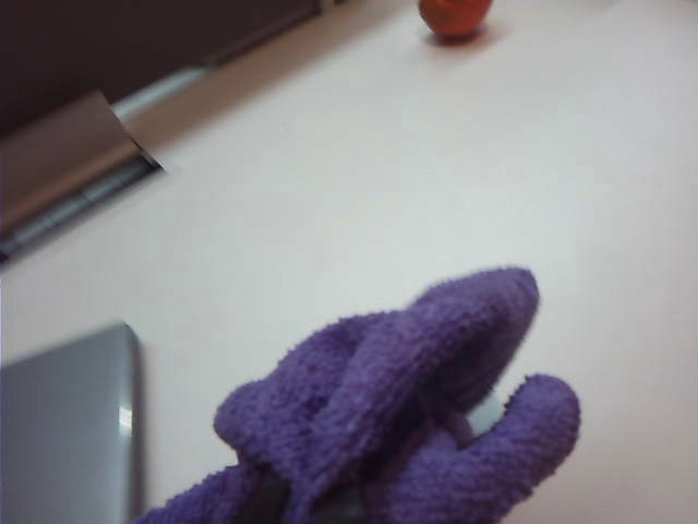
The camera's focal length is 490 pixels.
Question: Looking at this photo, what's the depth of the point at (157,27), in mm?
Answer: 567

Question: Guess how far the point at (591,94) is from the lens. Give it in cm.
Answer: 44.9

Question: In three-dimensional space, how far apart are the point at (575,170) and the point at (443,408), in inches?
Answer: 13.3

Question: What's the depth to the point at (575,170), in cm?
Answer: 38.6

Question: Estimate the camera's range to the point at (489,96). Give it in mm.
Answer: 481

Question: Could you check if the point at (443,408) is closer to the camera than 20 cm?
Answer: yes

